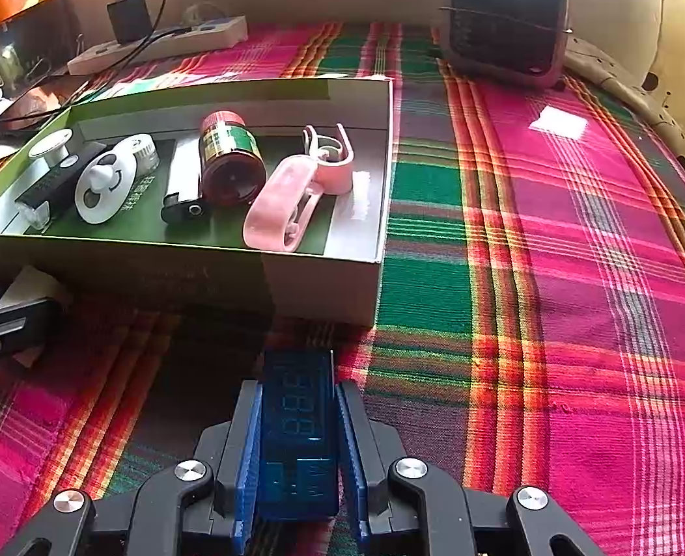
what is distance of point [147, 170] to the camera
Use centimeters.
Approximately 21.6 centimeters.
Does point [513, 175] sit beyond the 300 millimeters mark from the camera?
No.
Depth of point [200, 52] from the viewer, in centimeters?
Approximately 40.2 centimeters.
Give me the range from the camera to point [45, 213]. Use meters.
Approximately 0.183 meters.
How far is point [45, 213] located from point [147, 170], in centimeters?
Approximately 6.8 centimeters.
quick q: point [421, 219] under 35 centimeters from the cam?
Yes.
